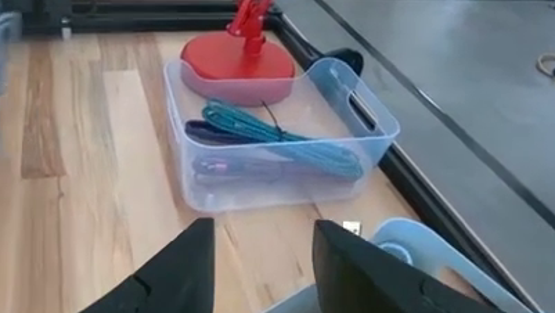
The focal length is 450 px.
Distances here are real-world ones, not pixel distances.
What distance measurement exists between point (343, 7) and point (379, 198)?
3.101 metres

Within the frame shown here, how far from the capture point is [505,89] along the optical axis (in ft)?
9.053

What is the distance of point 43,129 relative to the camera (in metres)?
0.423

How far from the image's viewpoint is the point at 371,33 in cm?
303.3

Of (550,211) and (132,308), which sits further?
(550,211)

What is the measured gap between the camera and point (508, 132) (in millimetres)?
2396

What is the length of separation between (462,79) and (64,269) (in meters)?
2.788

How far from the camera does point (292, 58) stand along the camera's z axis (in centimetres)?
63.6

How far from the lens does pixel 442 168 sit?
80.75 inches

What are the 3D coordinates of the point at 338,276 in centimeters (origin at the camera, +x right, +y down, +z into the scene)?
(1.2, 2.3, 8.9)

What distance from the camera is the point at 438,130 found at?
2.286 metres

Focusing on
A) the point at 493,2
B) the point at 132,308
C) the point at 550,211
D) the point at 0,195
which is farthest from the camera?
the point at 493,2

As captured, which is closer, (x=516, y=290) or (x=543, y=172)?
(x=516, y=290)

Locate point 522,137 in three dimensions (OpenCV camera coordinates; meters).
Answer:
(1.200, -0.092, 2.373)

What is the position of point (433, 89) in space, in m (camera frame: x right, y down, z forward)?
(0.855, -0.372, 2.607)

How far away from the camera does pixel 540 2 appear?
4.154 m

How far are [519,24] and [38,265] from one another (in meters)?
4.020

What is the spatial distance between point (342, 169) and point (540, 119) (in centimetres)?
253.4

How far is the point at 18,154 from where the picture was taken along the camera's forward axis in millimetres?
391

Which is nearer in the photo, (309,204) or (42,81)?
(309,204)

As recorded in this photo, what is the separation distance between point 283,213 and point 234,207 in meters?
0.045

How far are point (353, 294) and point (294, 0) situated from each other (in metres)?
3.385

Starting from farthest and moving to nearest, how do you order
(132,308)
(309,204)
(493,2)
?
(493,2) > (309,204) > (132,308)
